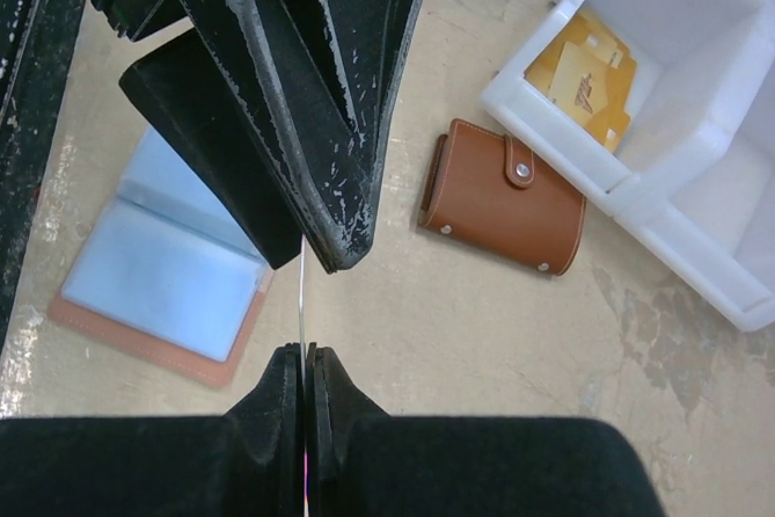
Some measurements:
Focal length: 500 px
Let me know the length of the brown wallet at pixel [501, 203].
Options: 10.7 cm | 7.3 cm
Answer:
10.7 cm
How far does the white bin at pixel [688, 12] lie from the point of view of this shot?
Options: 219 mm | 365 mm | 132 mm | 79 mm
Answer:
365 mm
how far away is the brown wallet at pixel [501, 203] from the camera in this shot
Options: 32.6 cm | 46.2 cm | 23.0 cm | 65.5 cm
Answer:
32.6 cm
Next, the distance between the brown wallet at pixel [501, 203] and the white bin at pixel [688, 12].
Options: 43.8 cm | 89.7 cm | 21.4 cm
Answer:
21.4 cm
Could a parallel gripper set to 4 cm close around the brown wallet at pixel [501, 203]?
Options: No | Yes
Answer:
No
